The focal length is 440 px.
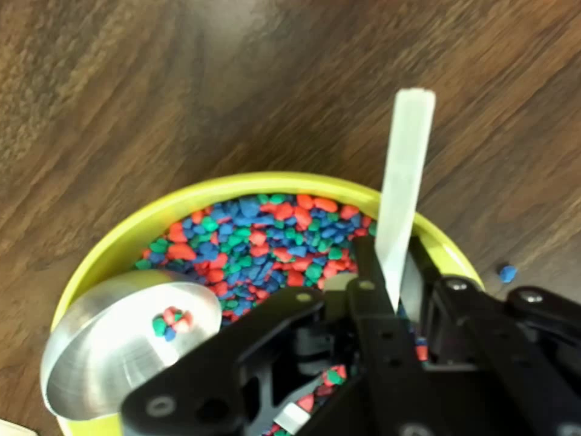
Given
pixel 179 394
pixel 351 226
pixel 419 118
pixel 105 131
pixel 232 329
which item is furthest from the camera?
pixel 105 131

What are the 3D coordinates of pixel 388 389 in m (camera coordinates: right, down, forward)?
(0.017, 0.031, 0.079)

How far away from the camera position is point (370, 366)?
3.41 inches

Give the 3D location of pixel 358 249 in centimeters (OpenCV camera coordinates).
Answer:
(2.4, 1.1, 15.6)

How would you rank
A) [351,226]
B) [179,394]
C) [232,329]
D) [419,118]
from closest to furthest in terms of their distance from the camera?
[179,394] < [232,329] < [419,118] < [351,226]

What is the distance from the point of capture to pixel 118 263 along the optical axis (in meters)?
0.17

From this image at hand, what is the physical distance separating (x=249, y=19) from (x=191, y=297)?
12.1 cm

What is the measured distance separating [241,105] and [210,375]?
0.461ft

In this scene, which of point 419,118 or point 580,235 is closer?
point 419,118

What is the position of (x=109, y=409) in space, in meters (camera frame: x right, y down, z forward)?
(-0.069, 0.074, 0.172)

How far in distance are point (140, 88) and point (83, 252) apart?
3.44 inches

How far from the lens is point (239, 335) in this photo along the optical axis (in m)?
0.10

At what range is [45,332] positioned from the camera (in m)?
0.24

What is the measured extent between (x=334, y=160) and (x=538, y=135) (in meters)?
0.10

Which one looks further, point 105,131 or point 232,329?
point 105,131

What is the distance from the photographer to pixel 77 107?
0.20 m

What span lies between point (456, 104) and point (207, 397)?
173 millimetres

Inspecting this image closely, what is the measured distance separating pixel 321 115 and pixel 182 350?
0.12 m

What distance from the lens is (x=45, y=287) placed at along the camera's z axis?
0.23m

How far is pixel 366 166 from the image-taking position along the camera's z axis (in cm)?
21.3

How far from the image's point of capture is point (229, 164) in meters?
0.21

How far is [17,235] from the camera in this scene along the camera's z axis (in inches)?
8.80

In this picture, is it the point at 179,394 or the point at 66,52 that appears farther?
the point at 66,52
